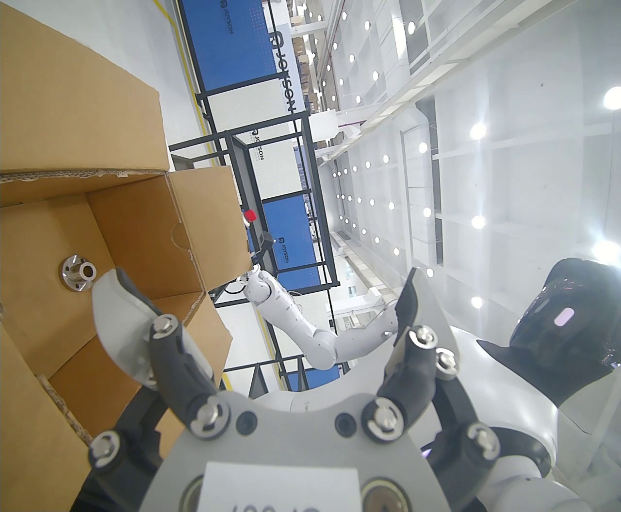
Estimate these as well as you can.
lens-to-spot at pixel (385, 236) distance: 709cm
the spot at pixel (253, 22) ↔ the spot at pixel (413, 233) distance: 562cm
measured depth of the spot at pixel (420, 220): 600cm
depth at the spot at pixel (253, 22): 243cm
